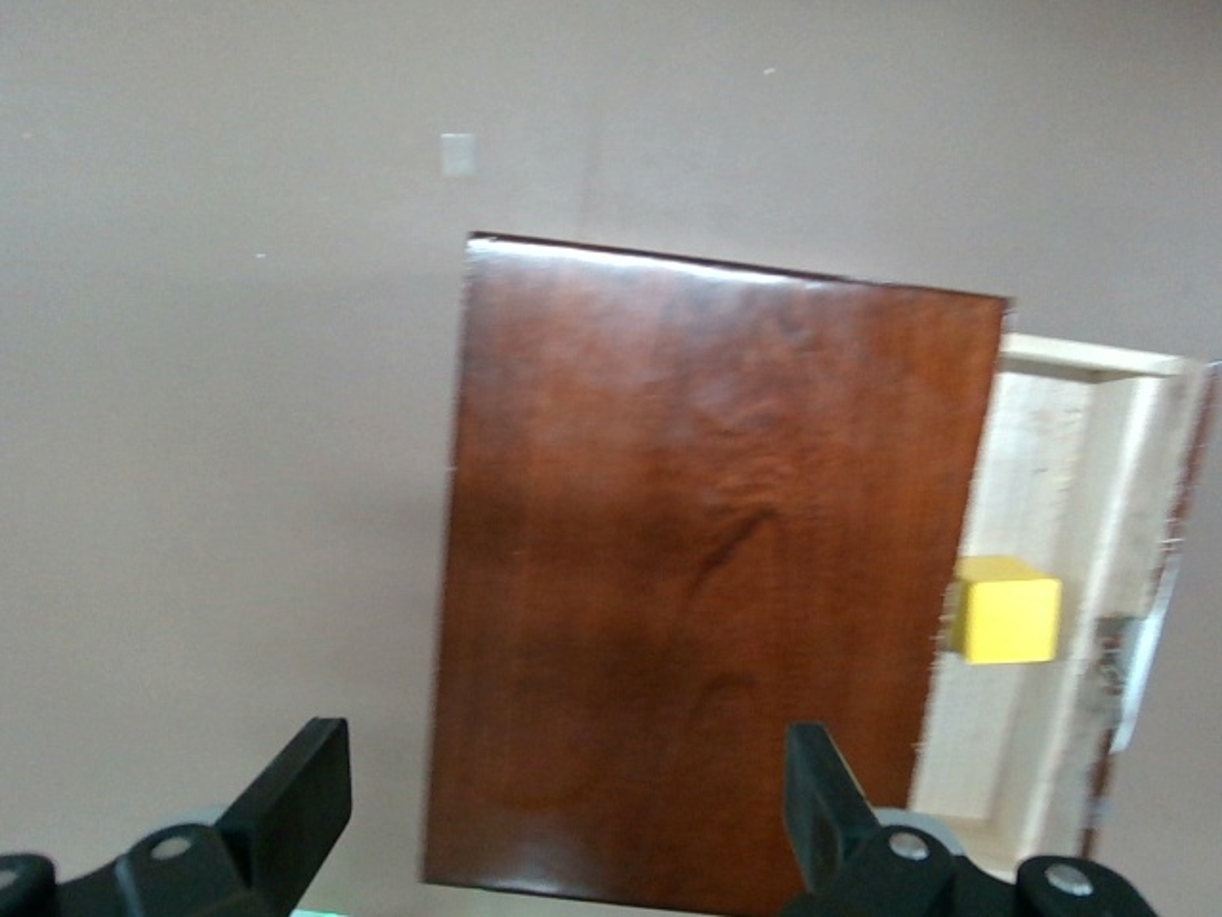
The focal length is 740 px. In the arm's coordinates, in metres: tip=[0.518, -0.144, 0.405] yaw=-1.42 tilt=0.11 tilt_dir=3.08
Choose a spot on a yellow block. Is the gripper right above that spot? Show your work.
Yellow block: at (1007, 614)
Going straight down, the gripper lands at: (605, 514)
Gap right in the image ≈ 0.222 m
Gap up in the image ≈ -0.071 m
Image right, in the arm's axes = (cos(yaw), sin(yaw)) = (cos(-1.42), sin(-1.42)) = (0.150, -0.989)
Image up, in the arm's axes = (-sin(yaw), cos(yaw)) = (0.989, 0.150)
Move = gap right · image right + gap up · image up = 0.222 · (0.150, -0.989) + (-0.071) · (0.989, 0.150) = (-0.037, -0.230) m
Goal = tip + move = (0.518, -0.144) + (-0.037, -0.230) = (0.481, -0.374) m
Length of the move = √((-0.037)² + (-0.230)²) = 0.233 m
Lined up (within 0.02 m)? 0.233 ≥ 0.02, so no
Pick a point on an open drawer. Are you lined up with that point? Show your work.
Open drawer: at (1060, 478)
Going straight down, the gripper lands at: (605, 514)
Gap right in the image ≈ 0.275 m
Gap up in the image ≈ -0.005 m, ignoring height (the point only appears above the landing spot because of the viewpoint)
Image right, in the arm's axes = (cos(yaw), sin(yaw)) = (cos(-1.42), sin(-1.42)) = (0.150, -0.989)
Image up, in the arm's axes = (-sin(yaw), cos(yaw)) = (0.989, 0.150)
Move = gap right · image right + gap up · image up = 0.275 · (0.150, -0.989) + (-0.005) · (0.989, 0.150) = (0.036, -0.273) m
Goal = tip + move = (0.518, -0.144) + (0.036, -0.273) = (0.554, -0.417) m
Length of the move = √(0.036² + (-0.273)²) = 0.275 m
Lined up (within 0.02 m)? 0.275 ≥ 0.02, so no
